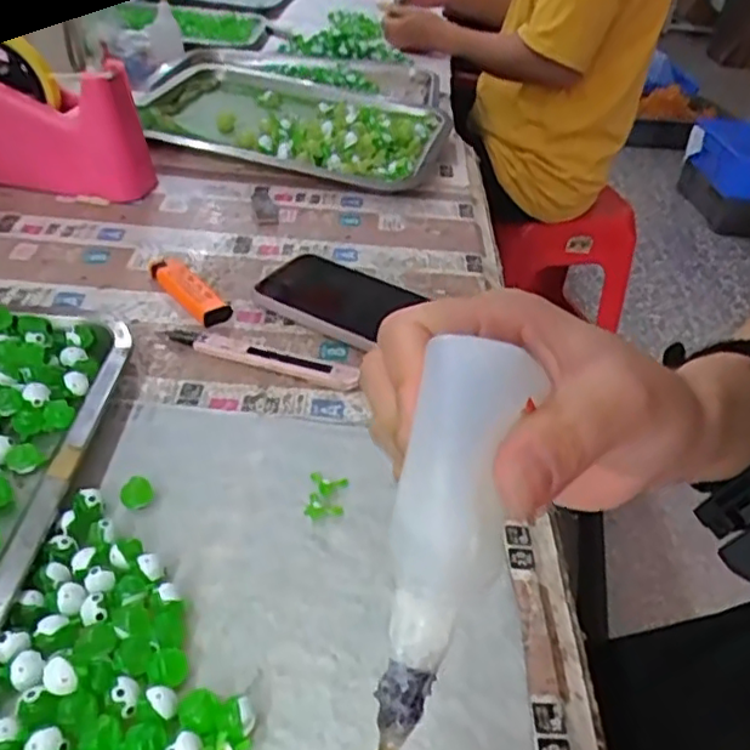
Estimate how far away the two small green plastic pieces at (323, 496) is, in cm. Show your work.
Endpoints: (320, 473), (312, 520)
Actual size ≈ 2.5 cm
Size in pixels = √((320 - 312)² + (520 - 473)²) = 48 px
Focal length ≈ 710 px
Depth = focal length × actual size / size in pixels = 710 × 2.5 / 48 = 37.0 cm
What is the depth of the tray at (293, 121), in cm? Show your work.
Endpoints: (136, 93), (437, 160)
Actual size ≈ 32.2 cm
Size in pixels = √((437 - 136)² + (160 - 93)²) = 308 px
Depth = focal length × actual size / size in pixels = 710 × 32.2 / 308 = 74.2 cm
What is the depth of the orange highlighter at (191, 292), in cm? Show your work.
Endpoints: (155, 260), (224, 322)
Actual size ≈ 6.7 cm
Size in pixels = √((224 - 155)² + (322 - 260)²) = 93 px
Depth = focal length × actual size / size in pixels = 710 × 6.7 / 93 = 51.2 cm
